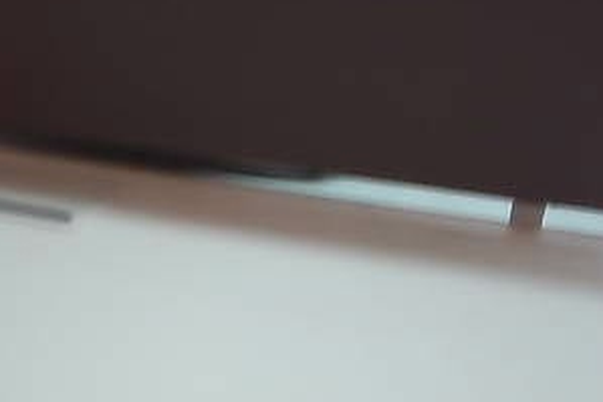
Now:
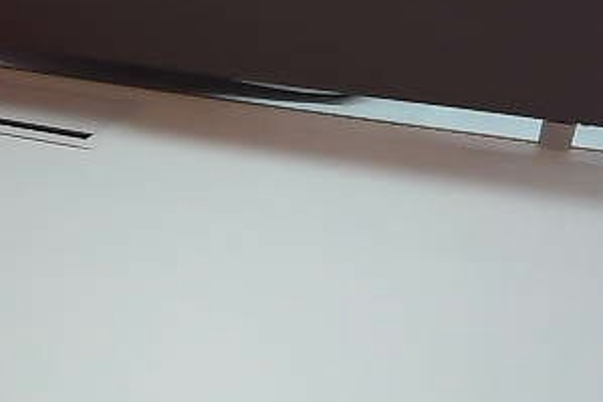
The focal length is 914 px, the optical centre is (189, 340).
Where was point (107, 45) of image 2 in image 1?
[89, 126]
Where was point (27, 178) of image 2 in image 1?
[9, 262]
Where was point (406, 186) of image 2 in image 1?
[382, 269]
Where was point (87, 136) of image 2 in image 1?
[71, 218]
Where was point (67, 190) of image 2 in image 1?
[50, 275]
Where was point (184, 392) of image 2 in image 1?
out of view
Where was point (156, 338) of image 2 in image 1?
out of view
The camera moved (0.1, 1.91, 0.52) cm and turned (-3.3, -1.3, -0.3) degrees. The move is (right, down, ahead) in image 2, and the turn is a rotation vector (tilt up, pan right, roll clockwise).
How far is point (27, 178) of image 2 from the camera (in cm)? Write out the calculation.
In image 1: (9, 262)
Lens distortion: small
Without the rotation = (9, 262) rotated by (3.3, 1.3, 0.3) degrees = (30, 208)
Shift in y = 208 - 178 = 30 px
Pixels from centre = 208 - 340 = -132 px
Depth = (focal length * move down - pixels from centre * move ahead) / shift = (914 * 1.91 - (-132) * 0.52) / 30 = (1745.74 - (-68.64)) / 30 = 1814.38 / 30 = 60.5 cm
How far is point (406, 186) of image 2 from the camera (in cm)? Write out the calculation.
In image 1: (382, 269)
Lens distortion: small
Without the rotation = (382, 269) rotated by (3.3, 1.3, 0.3) degrees = (406, 216)
Shift in y = 216 - 186 = 30 px
Pixels from centre = 216 - 340 = -124 px
Depth = (focal length * move down - pixels from centre * move ahead) / shift = (914 * 1.91 - (-124) * 0.52) / 30 = (1745.74 - (-64.48)) / 30 = 1810.22 / 30 = 60.3 cm
